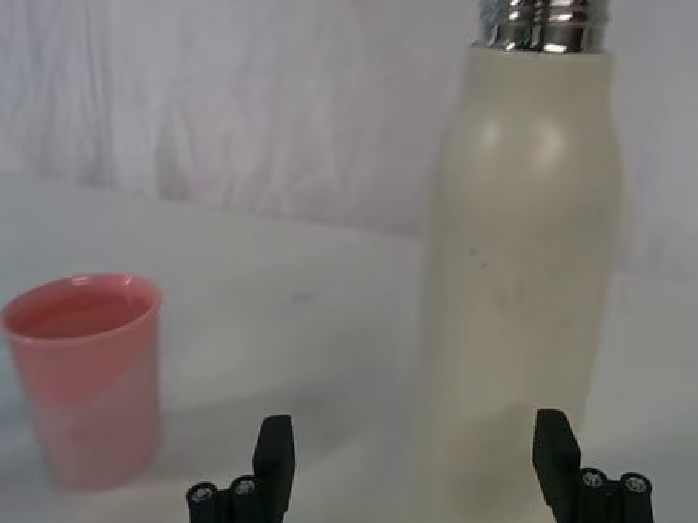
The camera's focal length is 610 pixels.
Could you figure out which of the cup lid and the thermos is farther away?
The cup lid
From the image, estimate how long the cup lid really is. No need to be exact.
10cm
